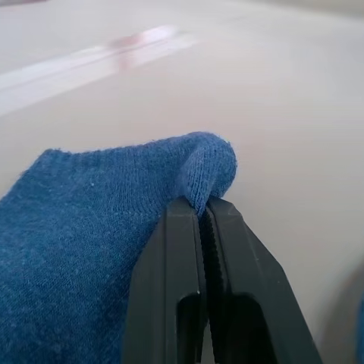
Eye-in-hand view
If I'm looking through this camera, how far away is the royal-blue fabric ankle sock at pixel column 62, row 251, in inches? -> 3.5 inches
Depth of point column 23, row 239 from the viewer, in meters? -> 0.092 meters
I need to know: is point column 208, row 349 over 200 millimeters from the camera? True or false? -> False
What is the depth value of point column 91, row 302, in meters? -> 0.080 meters
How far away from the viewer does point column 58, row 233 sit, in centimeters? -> 9.4 centimeters
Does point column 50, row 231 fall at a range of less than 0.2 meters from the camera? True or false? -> True
